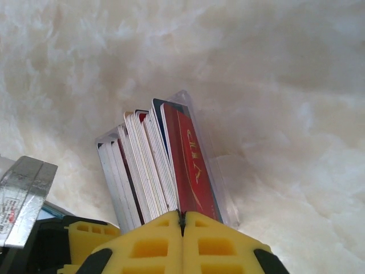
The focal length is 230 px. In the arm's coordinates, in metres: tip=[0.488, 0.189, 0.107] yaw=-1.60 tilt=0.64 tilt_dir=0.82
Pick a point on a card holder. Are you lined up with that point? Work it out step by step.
Card holder: pixel (226, 194)
Spot straight below the gripper: (241, 180)
Gap right in the image ~ -0.013 m
Gap up in the image ~ -0.013 m
Image right, in the arm's axes = (cos(yaw), sin(yaw)) = (cos(-1.60), sin(-1.60)) = (-0.029, -1.000)
Image up, in the arm's axes = (-sin(yaw), cos(yaw)) = (1.000, -0.029)
Move = gap right * image right + gap up * image up = -0.013 * (-0.029, -1.000) + (-0.013) * (1.000, -0.029) = (-0.013, 0.013) m
Goal = tip + move = (0.488, 0.189) + (-0.013, 0.013) = (0.475, 0.202) m
Distance to move = sqrt((-0.013)**2 + 0.013**2) = 0.018 m
Lined up (within 0.02 m)? 0.018 < 0.02, so yes
